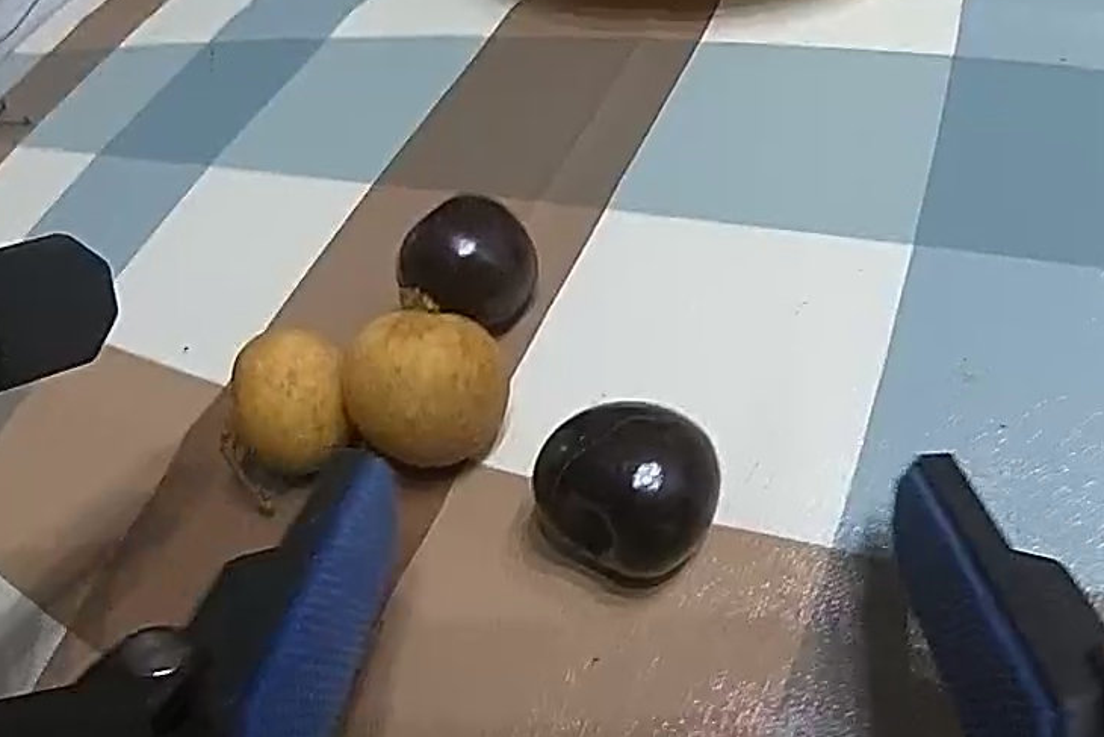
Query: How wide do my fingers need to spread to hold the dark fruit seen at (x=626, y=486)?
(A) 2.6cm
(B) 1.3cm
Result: A
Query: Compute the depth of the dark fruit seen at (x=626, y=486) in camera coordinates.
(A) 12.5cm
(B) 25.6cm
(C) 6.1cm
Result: A
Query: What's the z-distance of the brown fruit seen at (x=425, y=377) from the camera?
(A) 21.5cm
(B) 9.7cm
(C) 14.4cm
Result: C
